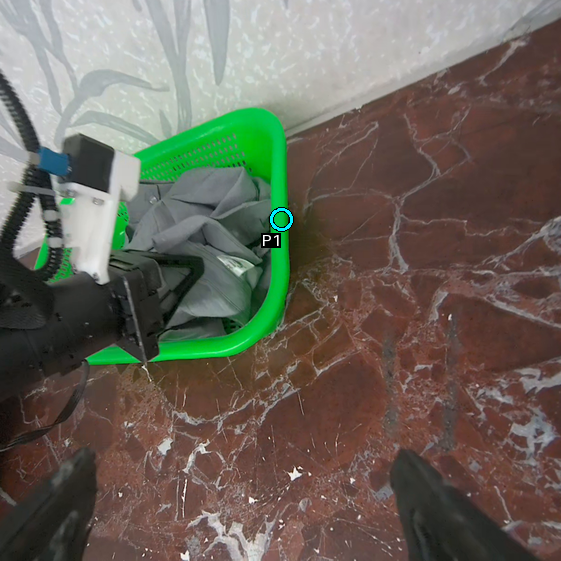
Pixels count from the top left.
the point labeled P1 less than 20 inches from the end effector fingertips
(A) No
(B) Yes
B

